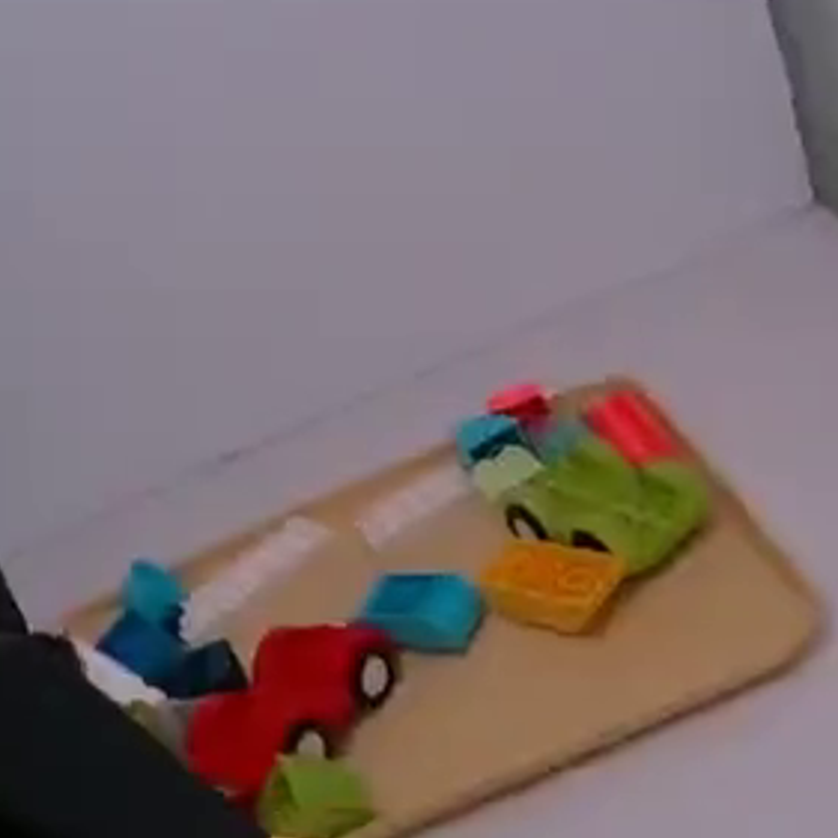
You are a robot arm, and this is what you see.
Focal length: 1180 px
Q: I'd like to know the width of the blue block located at (x=424, y=612).
(A) 0.9 cm (B) 3.6 cm (C) 7.2 cm (D) 1.8 cm
A: (B)
Q: Tell me how long the blue block located at (x=424, y=612) is, end to end.
(A) 2.9 cm (B) 5.9 cm
A: (B)
Q: Depth reading at the blue block located at (x=424, y=612)?
(A) 52.9 cm (B) 92.3 cm (C) 30.4 cm (D) 160.9 cm
A: (A)
Q: How far does the orange block located at (x=550, y=586) sit from the green vehicle located at (x=606, y=499)?
(A) 3.1 cm (B) 5.6 cm (C) 1.7 cm
A: (B)
Q: In this picture, how far from the camera is the orange block located at (x=550, y=586)?
(A) 51.4 cm (B) 221.2 cm (C) 106.6 cm (D) 459.1 cm
A: (A)
Q: Camera-to-green vehicle located at (x=606, y=499) range?
(A) 80.5 cm (B) 54.4 cm
A: (B)
